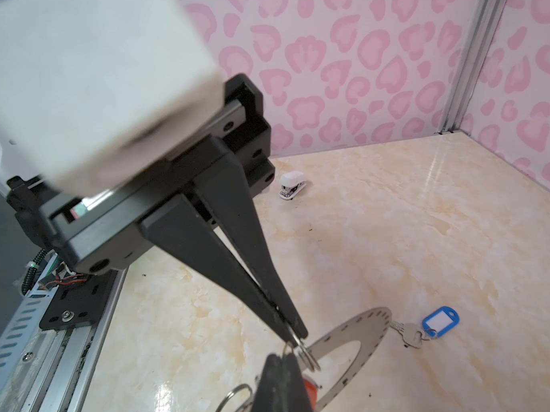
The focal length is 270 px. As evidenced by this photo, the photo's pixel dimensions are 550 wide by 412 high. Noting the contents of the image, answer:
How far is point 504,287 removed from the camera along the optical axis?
329mm

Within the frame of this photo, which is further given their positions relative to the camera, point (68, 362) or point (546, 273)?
point (546, 273)

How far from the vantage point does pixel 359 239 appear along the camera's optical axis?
0.41 metres

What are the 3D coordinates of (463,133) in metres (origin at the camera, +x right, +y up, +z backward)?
(0.443, 0.159, -0.630)

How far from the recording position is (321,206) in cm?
47.2

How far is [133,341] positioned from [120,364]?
0.98 inches

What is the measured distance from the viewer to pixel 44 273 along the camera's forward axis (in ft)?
1.33

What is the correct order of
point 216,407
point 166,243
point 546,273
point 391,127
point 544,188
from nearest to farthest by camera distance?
point 166,243
point 216,407
point 546,273
point 544,188
point 391,127

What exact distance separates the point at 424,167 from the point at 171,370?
0.54 metres

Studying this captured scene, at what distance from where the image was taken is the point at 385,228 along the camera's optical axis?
1.386 ft

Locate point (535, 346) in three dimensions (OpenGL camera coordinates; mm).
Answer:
(278, -140, -276)

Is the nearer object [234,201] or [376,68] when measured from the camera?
[234,201]

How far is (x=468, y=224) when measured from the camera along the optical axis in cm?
41.5

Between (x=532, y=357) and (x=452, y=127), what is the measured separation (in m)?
0.57

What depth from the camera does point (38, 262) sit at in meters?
0.41

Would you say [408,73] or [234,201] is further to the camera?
[408,73]

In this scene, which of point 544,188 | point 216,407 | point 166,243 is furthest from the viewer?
point 544,188

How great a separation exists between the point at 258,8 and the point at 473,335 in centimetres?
60.3

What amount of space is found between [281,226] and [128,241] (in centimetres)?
34.0

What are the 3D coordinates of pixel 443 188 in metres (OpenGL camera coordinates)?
(0.306, 0.029, -0.484)

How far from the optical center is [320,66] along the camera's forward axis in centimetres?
60.2

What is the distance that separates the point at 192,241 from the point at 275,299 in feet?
0.13

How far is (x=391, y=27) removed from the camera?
0.57 meters
